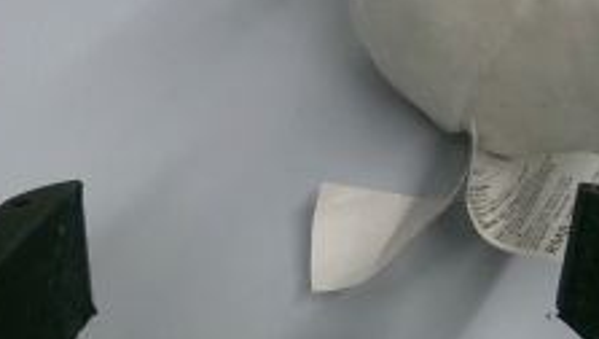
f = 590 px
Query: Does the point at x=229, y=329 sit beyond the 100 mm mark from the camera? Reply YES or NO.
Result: YES
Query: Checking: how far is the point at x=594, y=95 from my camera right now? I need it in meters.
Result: 0.151
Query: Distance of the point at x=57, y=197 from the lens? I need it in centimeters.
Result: 8.8
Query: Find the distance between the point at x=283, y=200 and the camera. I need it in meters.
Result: 0.198
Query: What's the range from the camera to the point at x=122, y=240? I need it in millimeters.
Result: 186
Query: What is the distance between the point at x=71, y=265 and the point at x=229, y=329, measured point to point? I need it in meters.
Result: 0.095
